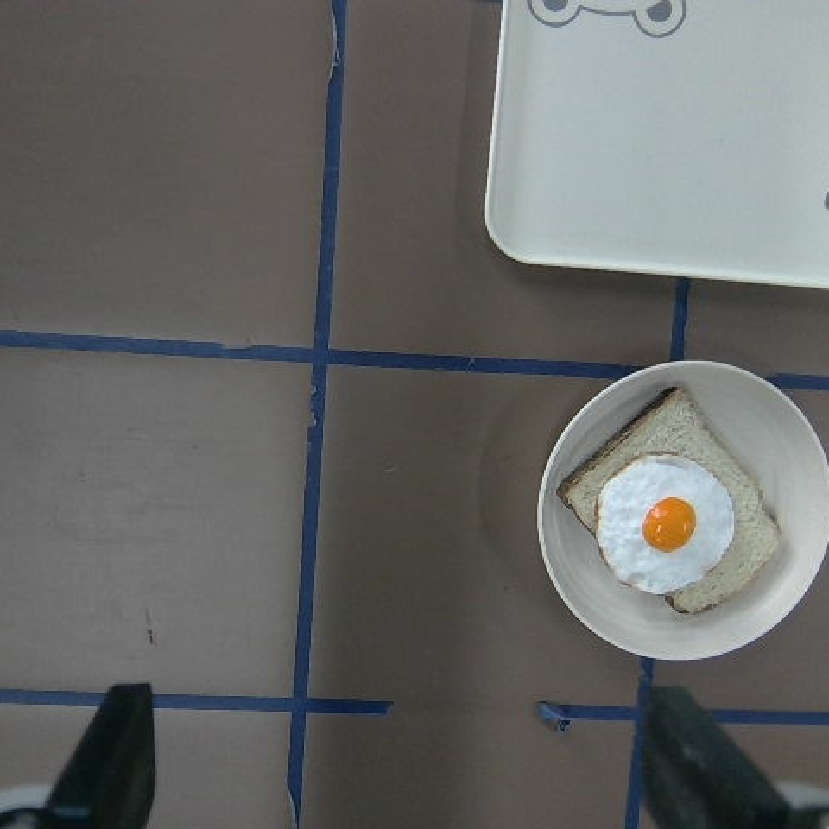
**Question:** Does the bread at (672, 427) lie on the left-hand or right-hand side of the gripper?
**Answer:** right

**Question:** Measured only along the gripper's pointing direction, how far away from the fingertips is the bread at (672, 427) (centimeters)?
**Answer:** 37 centimeters

